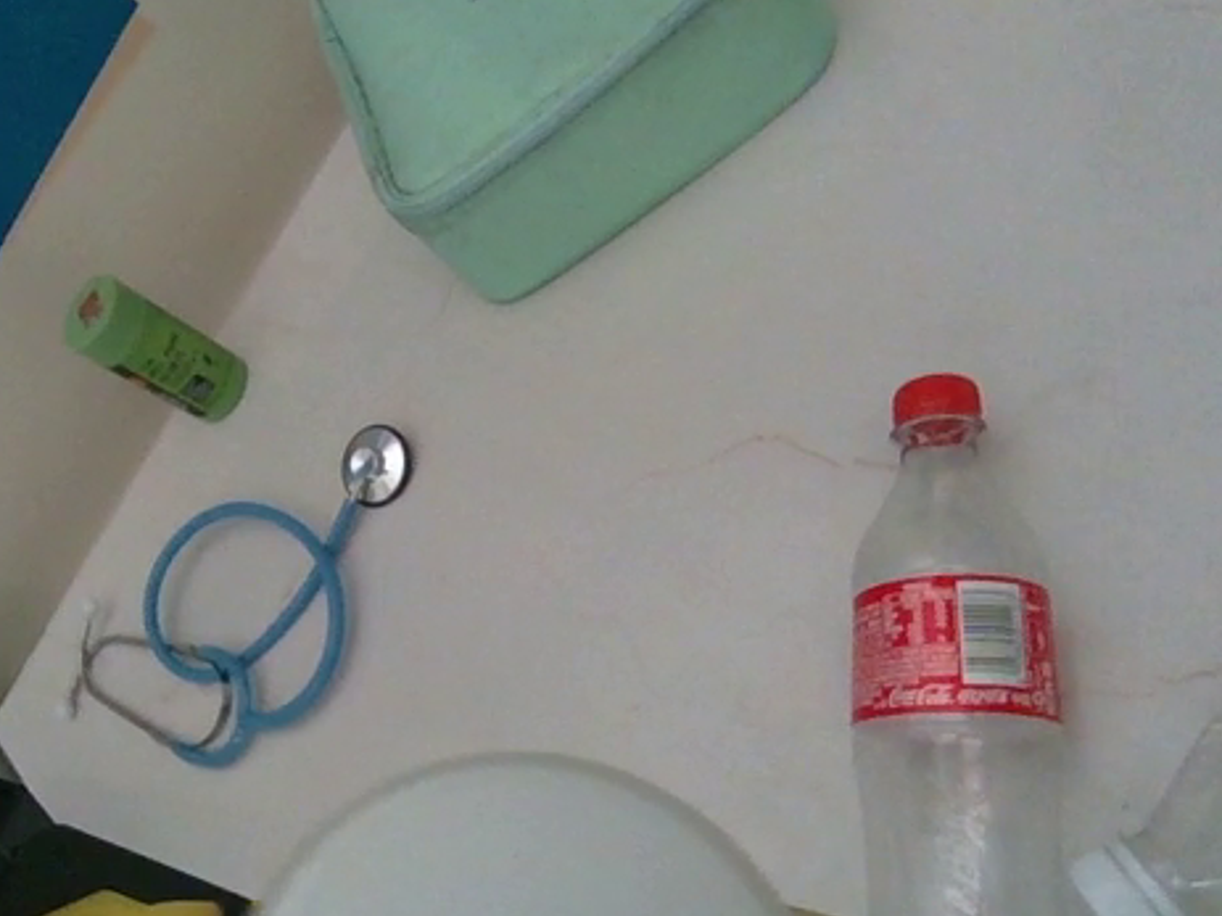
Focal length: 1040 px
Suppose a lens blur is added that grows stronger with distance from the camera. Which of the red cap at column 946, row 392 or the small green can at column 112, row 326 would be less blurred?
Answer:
the red cap
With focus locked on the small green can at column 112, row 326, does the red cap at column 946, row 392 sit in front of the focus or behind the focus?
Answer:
in front of the focus
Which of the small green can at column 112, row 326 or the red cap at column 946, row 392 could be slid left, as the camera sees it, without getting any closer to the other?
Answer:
the small green can
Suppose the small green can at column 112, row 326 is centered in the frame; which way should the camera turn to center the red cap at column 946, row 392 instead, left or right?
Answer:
right
